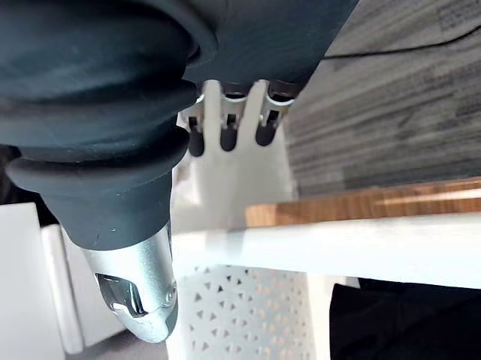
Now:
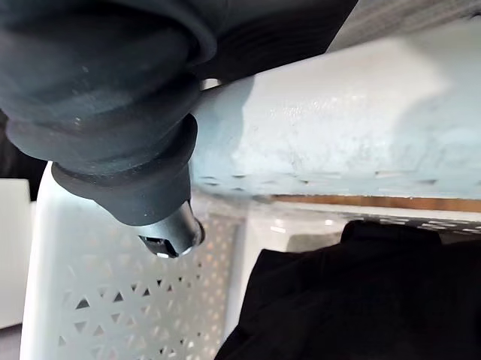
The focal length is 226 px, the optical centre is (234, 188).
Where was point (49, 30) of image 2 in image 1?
on the gripper
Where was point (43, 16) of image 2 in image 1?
on the gripper
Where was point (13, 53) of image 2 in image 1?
on the gripper
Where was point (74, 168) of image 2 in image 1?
on the gripper
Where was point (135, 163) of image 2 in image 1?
on the gripper
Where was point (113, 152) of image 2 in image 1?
on the gripper
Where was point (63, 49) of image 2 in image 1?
on the gripper
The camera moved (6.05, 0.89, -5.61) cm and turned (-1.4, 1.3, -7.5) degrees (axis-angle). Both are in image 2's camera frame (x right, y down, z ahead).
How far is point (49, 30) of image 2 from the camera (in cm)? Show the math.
Match in image 1: it moves with the camera, so can't triangulate
Depth ≈ 3.0 cm
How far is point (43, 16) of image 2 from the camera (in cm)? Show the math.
Match in image 1: it moves with the camera, so can't triangulate
Depth ≈ 3.0 cm
